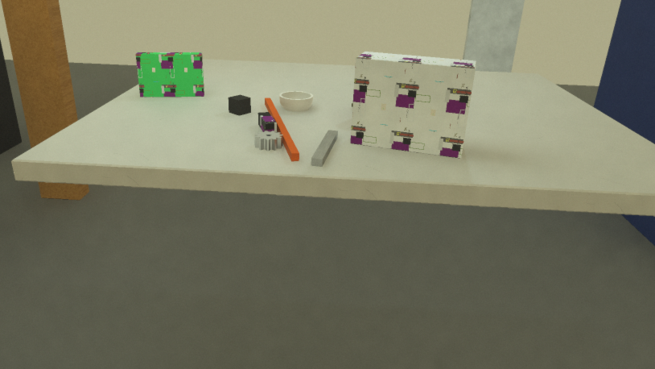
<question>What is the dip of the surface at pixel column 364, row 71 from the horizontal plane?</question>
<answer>Around 90°.</answer>
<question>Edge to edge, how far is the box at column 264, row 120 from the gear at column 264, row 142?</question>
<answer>Around 2.2 centimeters.</answer>
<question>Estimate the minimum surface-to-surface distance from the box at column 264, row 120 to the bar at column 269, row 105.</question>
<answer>Around 0.4 centimeters.</answer>
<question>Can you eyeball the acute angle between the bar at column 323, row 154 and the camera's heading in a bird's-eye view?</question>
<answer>Around 10°.</answer>
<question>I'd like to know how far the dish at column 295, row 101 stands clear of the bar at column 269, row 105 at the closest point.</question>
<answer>Around 1.3 centimeters.</answer>
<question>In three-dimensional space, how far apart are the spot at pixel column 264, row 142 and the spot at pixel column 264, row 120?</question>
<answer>Around 7.0 centimeters.</answer>
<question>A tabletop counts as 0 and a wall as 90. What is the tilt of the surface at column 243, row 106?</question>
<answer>Around 90°.</answer>
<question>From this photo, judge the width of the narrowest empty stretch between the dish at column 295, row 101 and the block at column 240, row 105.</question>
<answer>Around 5.5 centimeters.</answer>
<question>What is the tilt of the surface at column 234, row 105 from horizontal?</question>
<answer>Around 90°.</answer>
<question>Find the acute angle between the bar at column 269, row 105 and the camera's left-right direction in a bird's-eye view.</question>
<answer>Around 76°.</answer>
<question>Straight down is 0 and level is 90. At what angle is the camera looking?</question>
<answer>Around 66°.</answer>
